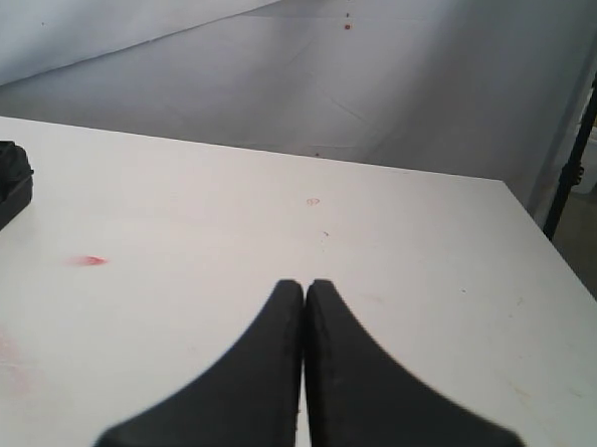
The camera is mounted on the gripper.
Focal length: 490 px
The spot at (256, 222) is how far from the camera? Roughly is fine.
21in.
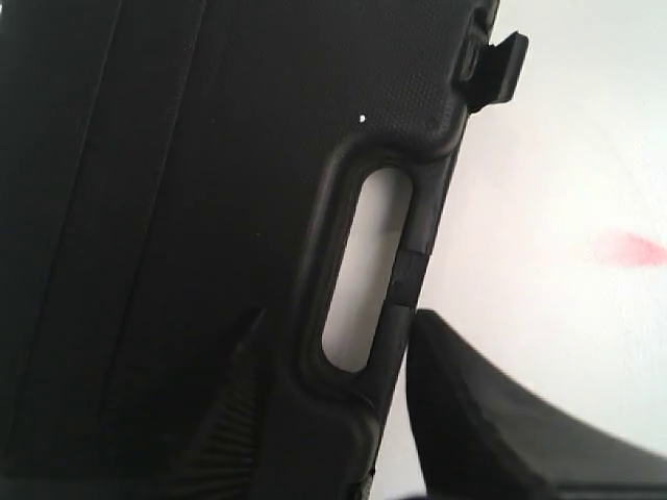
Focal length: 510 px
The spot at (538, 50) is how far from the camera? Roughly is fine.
10in.
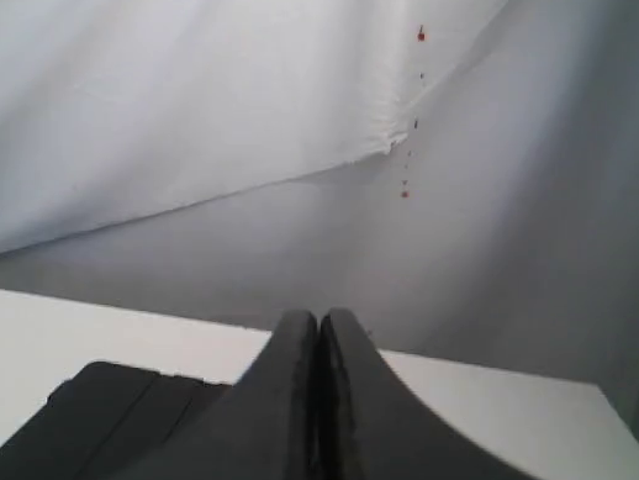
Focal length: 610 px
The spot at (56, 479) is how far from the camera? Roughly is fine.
15in.
